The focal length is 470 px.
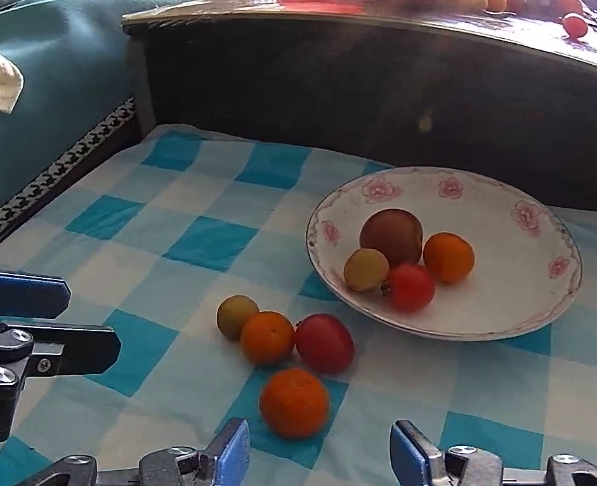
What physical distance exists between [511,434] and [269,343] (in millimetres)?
138

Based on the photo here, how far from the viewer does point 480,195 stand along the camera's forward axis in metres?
0.348

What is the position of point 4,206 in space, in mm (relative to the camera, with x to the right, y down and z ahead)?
(-265, -43, 368)

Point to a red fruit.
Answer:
[324, 343]

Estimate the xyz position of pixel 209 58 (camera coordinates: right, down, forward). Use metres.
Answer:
(-0.087, -0.182, 0.431)

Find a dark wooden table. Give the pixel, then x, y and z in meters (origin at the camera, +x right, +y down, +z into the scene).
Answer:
(446, 59), at (0.112, -0.147, 0.337)

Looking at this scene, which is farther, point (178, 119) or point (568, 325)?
point (178, 119)

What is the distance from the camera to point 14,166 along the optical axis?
0.367 metres

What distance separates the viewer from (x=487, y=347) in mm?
257

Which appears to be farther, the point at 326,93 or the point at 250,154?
the point at 250,154

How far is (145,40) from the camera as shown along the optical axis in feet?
1.470

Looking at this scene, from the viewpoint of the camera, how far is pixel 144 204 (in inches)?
15.71

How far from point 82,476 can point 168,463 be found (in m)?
0.018

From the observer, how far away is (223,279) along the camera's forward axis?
1.050 feet

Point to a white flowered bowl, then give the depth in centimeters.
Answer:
[516, 275], 29.3 centimeters

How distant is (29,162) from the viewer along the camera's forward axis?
38.2cm

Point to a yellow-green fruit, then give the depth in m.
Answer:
(237, 316), 0.270 m

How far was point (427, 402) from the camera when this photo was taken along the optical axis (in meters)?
0.232

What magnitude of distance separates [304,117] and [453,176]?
15.1cm

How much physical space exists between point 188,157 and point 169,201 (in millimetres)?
70

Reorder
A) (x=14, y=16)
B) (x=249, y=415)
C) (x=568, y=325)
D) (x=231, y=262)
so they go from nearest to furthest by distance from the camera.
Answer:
(x=249, y=415)
(x=568, y=325)
(x=231, y=262)
(x=14, y=16)
